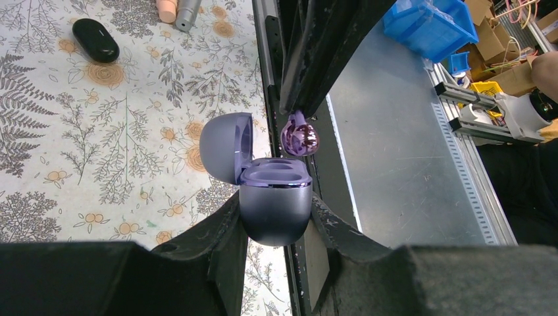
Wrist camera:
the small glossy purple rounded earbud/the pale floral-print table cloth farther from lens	The pale floral-print table cloth
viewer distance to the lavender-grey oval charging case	10 cm
